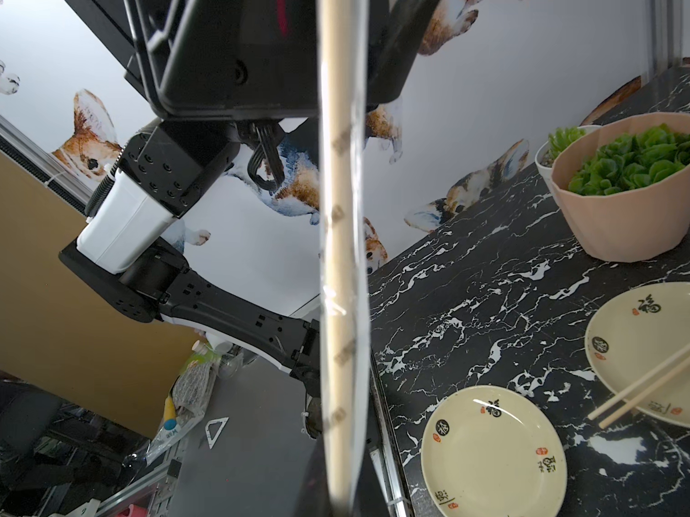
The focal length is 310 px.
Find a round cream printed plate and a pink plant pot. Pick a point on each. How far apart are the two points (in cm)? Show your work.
Round cream printed plate: pixel (492, 453), depth ~ 34.7 cm
Pink plant pot: pixel (627, 227), depth ~ 34.2 cm
Offset across the image ~ 28.1 cm
Depth offset = 34.7 - 34.2 = 0.5 cm
Distance = sqrt(offset across the image**2 + depth offset**2) = sqrt(28.1**2 + 0.5**2) = 28.1 cm
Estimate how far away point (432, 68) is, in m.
0.548
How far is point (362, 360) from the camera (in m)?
0.069
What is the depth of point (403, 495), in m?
0.383
